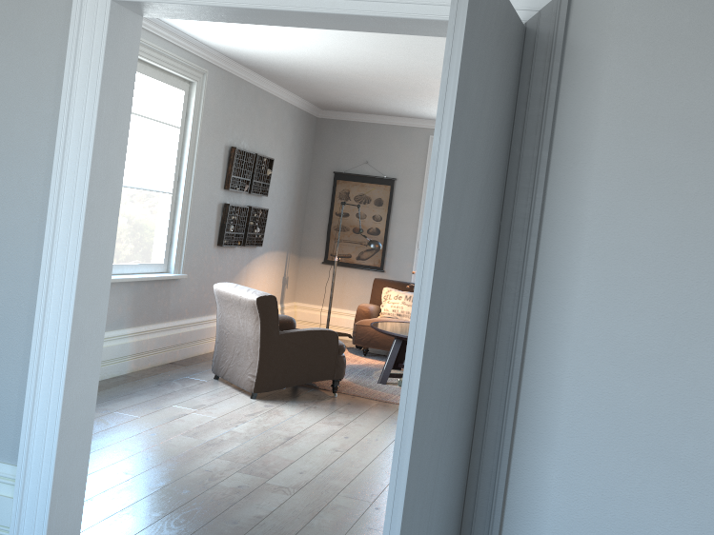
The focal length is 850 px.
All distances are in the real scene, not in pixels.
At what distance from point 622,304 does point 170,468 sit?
9.06 ft

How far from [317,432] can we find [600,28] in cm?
367

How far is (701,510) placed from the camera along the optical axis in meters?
2.51

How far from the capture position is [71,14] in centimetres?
300

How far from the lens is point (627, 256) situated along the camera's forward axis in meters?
2.55

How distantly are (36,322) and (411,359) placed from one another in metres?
1.66

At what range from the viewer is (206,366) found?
744 cm

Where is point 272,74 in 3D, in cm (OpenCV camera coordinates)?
(-82, -188, 818)

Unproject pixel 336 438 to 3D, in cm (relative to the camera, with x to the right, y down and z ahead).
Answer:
(-13, 111, 550)

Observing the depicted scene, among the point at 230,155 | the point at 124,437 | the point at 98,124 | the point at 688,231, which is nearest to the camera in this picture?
the point at 688,231

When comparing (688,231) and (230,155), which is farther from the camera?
(230,155)

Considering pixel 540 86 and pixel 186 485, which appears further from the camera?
pixel 186 485

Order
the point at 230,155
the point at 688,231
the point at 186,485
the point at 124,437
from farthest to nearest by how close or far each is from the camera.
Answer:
1. the point at 230,155
2. the point at 124,437
3. the point at 186,485
4. the point at 688,231

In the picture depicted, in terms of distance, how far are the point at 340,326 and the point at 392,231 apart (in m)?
1.32

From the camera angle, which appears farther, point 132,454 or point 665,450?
point 132,454

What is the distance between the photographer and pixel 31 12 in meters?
3.09

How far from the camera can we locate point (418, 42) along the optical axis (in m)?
5.98

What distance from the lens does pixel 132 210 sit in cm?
2648

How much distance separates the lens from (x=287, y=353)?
642cm

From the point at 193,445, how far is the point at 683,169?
3.36 meters

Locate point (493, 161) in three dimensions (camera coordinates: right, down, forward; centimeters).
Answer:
(40, -31, 244)

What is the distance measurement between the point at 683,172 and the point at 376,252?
7.69 meters

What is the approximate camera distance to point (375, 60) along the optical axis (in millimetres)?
6832
